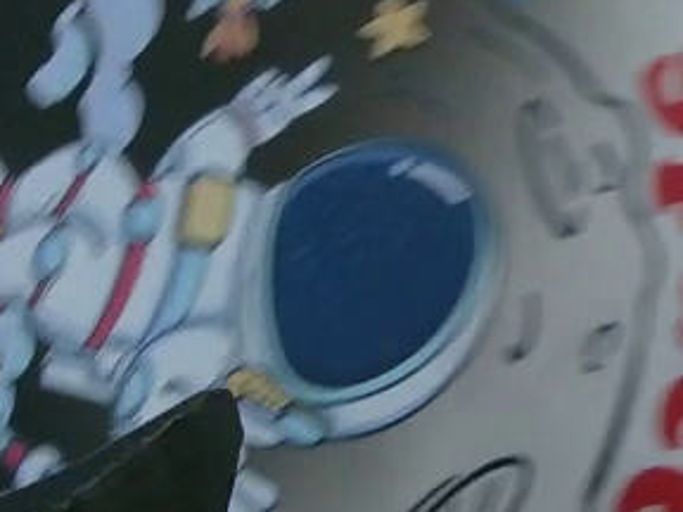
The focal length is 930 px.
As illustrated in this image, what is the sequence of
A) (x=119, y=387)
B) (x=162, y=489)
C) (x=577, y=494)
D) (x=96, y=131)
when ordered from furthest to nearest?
(x=96, y=131) → (x=119, y=387) → (x=577, y=494) → (x=162, y=489)

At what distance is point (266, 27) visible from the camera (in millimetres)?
289

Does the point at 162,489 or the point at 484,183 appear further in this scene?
the point at 484,183

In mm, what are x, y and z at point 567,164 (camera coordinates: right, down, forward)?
(57, -23, 228)

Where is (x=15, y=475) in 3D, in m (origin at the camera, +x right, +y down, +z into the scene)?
(-0.091, 0.062, 0.278)

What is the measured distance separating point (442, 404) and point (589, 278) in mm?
47

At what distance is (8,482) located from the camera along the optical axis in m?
0.278

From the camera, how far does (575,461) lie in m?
0.204

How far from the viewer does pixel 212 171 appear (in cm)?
28.1

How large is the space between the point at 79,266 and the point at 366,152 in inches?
3.77

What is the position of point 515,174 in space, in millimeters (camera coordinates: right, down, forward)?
(45, -21, 235)

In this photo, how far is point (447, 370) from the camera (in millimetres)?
226

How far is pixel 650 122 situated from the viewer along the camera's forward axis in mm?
221

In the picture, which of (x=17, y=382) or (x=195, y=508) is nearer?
(x=195, y=508)

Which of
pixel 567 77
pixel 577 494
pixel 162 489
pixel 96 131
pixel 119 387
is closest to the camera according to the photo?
pixel 162 489

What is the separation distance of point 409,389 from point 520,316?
0.033m

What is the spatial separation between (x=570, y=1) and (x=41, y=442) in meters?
0.191

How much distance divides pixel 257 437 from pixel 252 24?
0.126 metres

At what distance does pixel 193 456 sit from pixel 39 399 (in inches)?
6.39

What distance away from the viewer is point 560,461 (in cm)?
20.5

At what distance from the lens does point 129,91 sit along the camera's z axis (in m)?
0.306

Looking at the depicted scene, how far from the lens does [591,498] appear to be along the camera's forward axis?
0.653 ft
